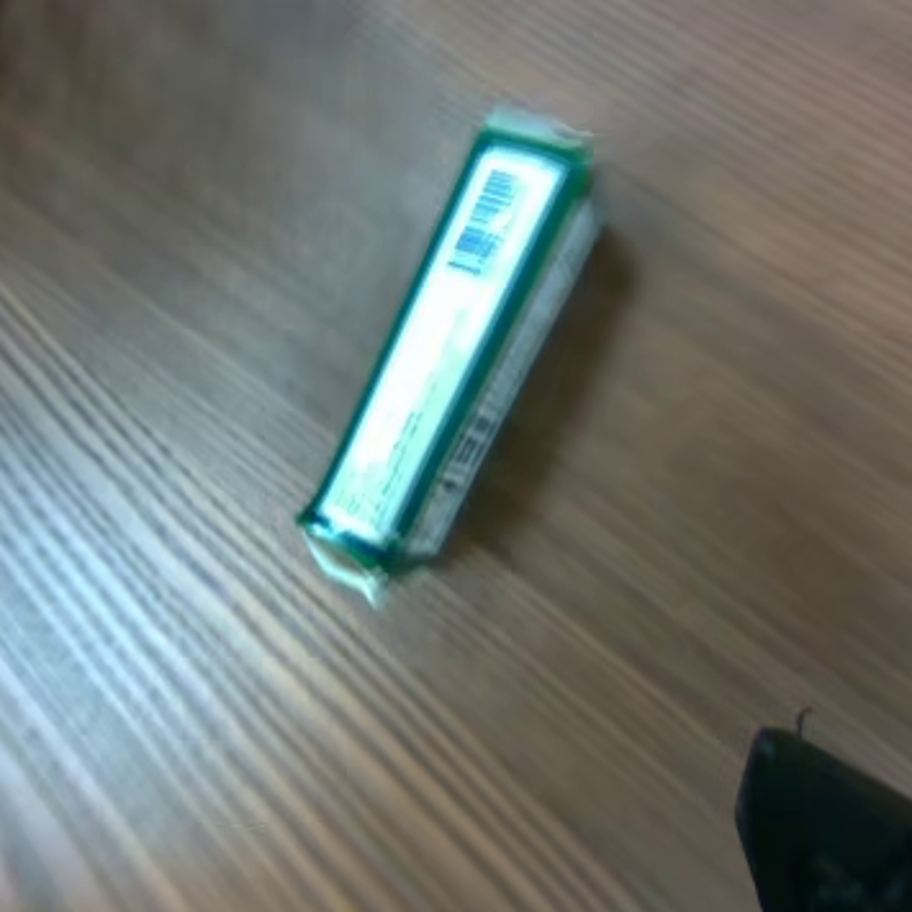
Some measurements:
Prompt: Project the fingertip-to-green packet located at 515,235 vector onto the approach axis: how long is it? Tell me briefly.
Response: 9.9 cm more.

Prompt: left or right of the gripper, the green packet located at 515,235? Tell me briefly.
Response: Right!

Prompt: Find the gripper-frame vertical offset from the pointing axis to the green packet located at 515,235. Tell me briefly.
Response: Offset is 4.3 cm up.

